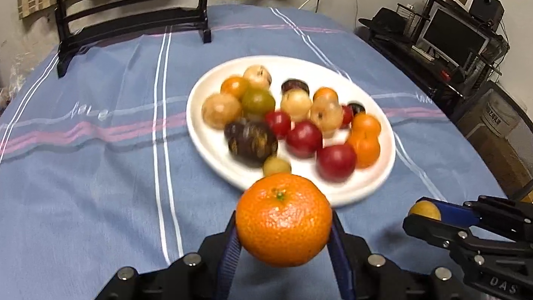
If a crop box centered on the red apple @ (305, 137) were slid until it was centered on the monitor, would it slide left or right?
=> right
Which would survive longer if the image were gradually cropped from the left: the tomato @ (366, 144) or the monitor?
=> the monitor
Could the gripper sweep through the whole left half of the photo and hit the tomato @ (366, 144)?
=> no
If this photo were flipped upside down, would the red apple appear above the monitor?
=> yes
